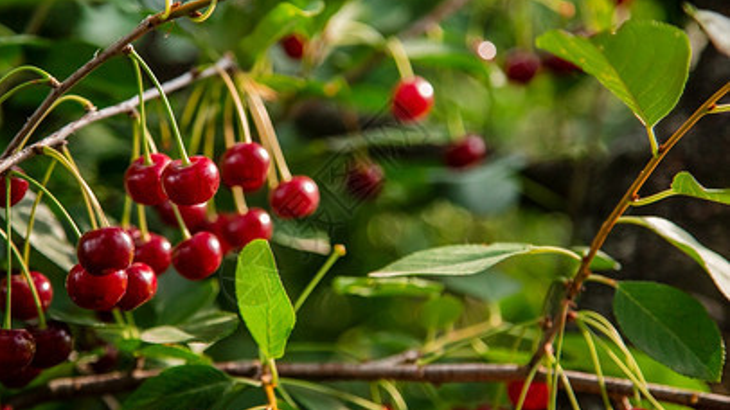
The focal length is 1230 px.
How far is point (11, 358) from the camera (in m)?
0.381
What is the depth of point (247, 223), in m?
0.448
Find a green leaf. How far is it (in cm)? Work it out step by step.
Location: (455, 259)
Endpoints: (371, 274), (554, 249)
Span in pixels = sqrt((554 - 371)^2 + (274 - 249)^2) = 185 px
Real span: about 6.2 cm
Distance from the camera = focal length * real span / span in pixels = 1230 * 6.2 / 185 = 41.2 cm
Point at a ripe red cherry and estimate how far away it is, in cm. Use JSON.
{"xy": [4, 351], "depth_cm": 38.0}
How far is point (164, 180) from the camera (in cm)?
39.0
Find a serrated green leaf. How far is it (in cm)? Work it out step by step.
Location: (632, 63)
Endpoints: (540, 36), (685, 80)
Span in pixels = sqrt((685 - 540)^2 + (80 - 36)^2) = 152 px
Real span: about 4.9 cm
Distance from the camera = focal length * real span / span in pixels = 1230 * 4.9 / 152 = 39.7 cm
